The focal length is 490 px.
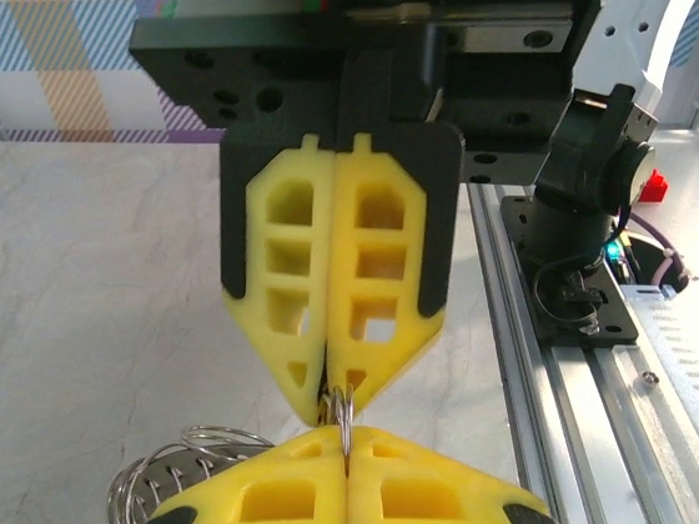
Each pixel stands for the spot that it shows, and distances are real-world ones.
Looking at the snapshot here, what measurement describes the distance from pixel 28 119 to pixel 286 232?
0.82m

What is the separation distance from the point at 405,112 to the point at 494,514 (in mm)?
72

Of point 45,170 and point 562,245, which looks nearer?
point 562,245

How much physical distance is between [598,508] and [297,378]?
23.5cm

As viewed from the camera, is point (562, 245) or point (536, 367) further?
point (562, 245)

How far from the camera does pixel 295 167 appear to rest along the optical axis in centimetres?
10.2

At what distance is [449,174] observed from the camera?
0.10 meters

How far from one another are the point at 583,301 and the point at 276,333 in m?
0.32

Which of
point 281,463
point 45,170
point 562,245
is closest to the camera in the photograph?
point 281,463

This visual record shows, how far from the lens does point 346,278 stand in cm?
10.2

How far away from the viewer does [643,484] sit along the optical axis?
26.9 centimetres

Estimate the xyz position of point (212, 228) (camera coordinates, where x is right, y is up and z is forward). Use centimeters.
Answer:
(-13.6, 3.3, 48.7)

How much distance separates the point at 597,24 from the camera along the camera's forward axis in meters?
0.32

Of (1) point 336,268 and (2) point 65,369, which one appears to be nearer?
(1) point 336,268

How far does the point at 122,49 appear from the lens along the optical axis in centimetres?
66.7

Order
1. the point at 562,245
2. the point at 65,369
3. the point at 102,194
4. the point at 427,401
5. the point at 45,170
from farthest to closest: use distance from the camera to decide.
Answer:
the point at 45,170, the point at 102,194, the point at 562,245, the point at 65,369, the point at 427,401

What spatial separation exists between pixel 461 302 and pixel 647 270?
0.17 metres

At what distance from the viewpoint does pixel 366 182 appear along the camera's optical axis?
3.92 inches

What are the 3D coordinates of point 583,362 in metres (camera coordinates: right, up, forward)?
(0.163, -0.070, 0.340)

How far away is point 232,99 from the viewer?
12.3 centimetres

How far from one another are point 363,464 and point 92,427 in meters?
0.30

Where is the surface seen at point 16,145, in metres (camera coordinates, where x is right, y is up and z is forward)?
(-0.459, 0.161, 0.667)

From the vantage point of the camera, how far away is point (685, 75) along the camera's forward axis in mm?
619
